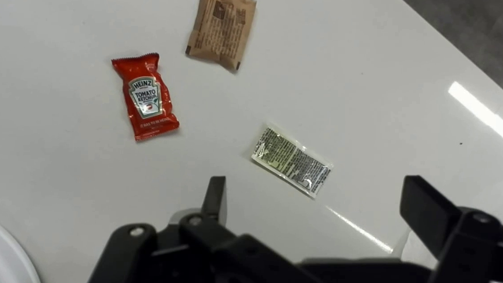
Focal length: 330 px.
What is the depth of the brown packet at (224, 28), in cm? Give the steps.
True span ≈ 4.8 cm
Endpoints: (195, 20), (249, 35)
Span in the image = √((249 - 195)² + (35 - 20)²) = 56 px
Depth = focal length × true span / span in the image = 330 × 4.8 / 56 = 28.3 cm
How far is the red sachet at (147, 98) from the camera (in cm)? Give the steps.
True span ≈ 6.7 cm
Endpoints: (135, 57), (158, 134)
Span in the image = √((158 - 135)² + (134 - 57)²) = 80 px
Depth = focal length × true span / span in the image = 330 × 6.7 / 80 = 27.6 cm
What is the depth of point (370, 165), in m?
0.330
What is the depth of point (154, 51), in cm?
28.1
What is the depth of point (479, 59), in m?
1.241
